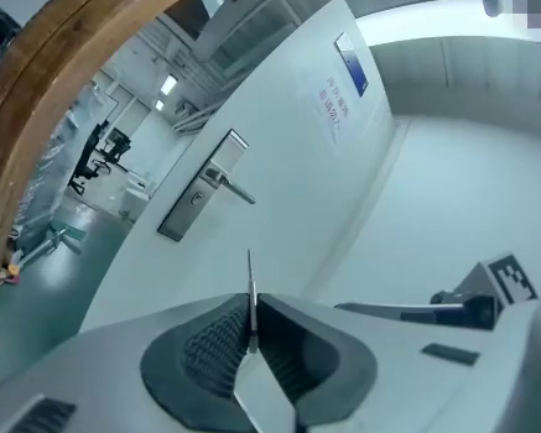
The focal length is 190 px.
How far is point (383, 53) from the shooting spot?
104.1 cm

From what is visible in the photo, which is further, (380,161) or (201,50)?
(201,50)

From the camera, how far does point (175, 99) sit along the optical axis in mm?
3433

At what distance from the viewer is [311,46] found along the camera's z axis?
1.659 feet

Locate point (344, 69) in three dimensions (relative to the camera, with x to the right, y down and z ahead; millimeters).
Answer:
(327, -602, 630)

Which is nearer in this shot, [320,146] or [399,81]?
[320,146]

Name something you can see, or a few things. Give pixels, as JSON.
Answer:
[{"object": "thin flat silver metal key", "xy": [251, 290]}]

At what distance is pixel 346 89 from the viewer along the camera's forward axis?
2.188 ft

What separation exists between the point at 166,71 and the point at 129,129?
5.716 ft

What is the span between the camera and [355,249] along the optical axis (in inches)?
37.29

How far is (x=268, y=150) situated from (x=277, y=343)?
0.533 metres

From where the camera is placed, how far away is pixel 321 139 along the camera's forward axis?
669 mm

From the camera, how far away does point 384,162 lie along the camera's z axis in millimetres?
1037

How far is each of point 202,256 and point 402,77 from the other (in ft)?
6.170

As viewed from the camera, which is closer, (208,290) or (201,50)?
(208,290)

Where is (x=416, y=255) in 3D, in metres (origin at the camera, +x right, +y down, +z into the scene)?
(0.681, 0.190, 0.767)

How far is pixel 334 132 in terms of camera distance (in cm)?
70.5

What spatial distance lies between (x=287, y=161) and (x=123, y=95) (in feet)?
15.726
